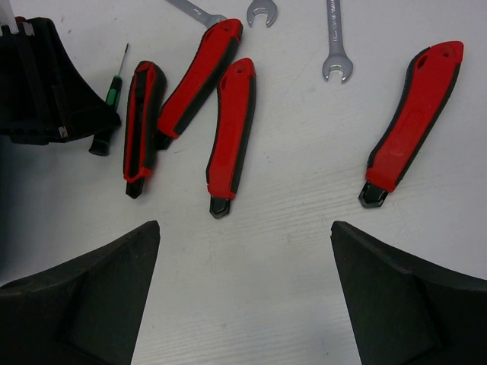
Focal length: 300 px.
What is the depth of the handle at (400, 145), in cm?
25.6
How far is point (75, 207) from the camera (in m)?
0.328
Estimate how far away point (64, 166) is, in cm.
34.5
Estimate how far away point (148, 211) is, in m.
0.305
